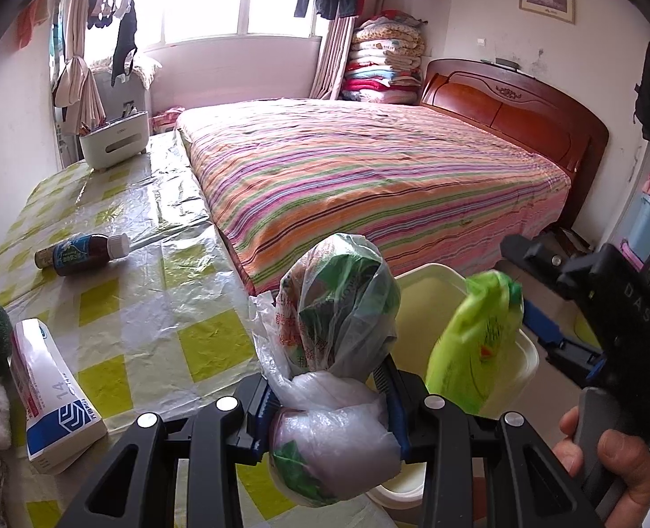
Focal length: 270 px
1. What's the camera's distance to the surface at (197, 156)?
approx. 0.629 metres
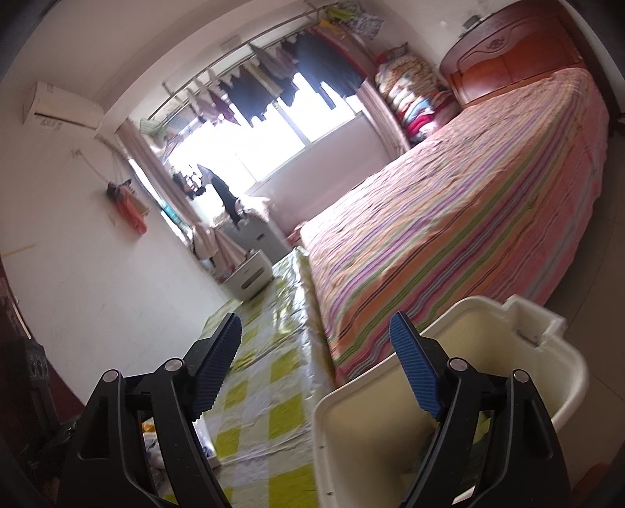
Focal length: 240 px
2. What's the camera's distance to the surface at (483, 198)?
approx. 0.354 metres
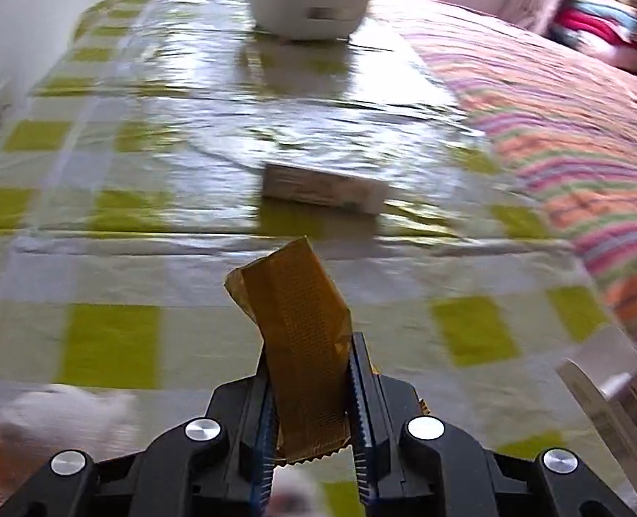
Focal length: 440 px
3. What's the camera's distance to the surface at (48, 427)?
approx. 0.129 metres
